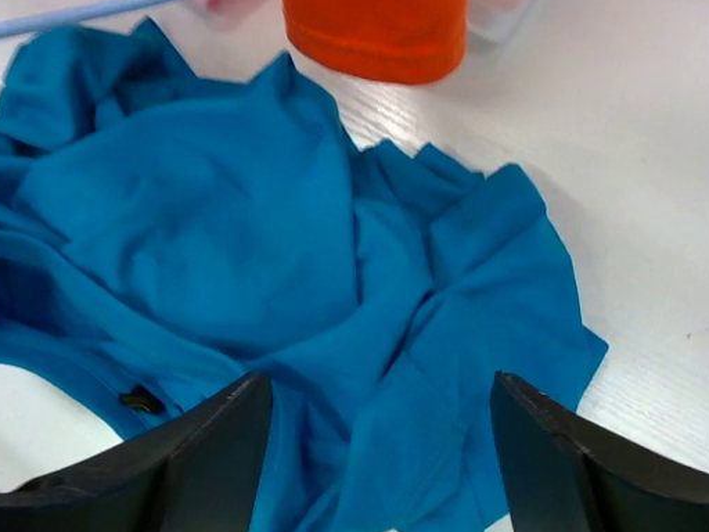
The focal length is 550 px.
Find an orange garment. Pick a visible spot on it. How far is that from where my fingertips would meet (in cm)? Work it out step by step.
Where the fingertips would meet: at (379, 384), depth: about 14.9 cm
Orange garment: at (388, 29), depth: about 18.5 cm
Ahead = object depth - fingertip depth = 18.5 - 14.9 = 3.6 cm
Right of the fingertips: about 0.3 cm
Down from the fingertips: about -11.5 cm
Total distance = sqrt(ahead^2 + right^2 + down^2) = sqrt(3.6^2 + 0.3^2 + (-11.5)^2) = 12.1 cm
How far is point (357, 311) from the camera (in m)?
0.222
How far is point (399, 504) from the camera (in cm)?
19.5
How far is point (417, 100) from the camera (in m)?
0.293
